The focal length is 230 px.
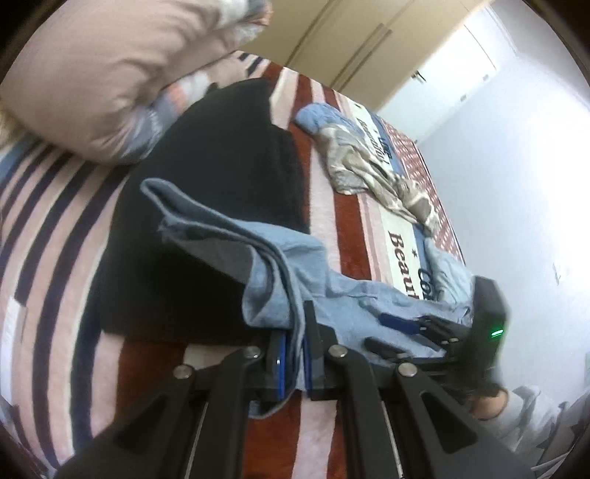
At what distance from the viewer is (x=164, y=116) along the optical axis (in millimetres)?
275

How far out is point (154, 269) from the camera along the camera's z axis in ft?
0.622

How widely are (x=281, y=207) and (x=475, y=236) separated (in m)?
2.173

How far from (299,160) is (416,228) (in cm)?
40.7

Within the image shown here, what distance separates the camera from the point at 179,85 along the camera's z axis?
0.304m

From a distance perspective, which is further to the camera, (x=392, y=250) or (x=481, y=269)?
(x=481, y=269)

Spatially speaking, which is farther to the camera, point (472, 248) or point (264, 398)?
point (472, 248)

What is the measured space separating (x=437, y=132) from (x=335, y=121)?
8.637ft

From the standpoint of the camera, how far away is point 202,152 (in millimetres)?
276

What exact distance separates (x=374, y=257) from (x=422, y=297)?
0.174 m

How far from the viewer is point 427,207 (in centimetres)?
59.3

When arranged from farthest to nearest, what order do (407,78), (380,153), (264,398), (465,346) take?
(407,78) → (380,153) → (465,346) → (264,398)

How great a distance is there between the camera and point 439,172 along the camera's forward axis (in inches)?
84.18

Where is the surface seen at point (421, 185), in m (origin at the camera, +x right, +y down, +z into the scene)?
(0.547, -0.272, 0.833)

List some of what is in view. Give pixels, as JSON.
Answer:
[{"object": "rolled dusty-pink quilt", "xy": [92, 81]}]

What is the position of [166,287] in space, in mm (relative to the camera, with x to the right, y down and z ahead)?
(-125, 38, 194)

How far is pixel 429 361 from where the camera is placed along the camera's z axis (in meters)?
0.176

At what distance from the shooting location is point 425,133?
232.6 centimetres
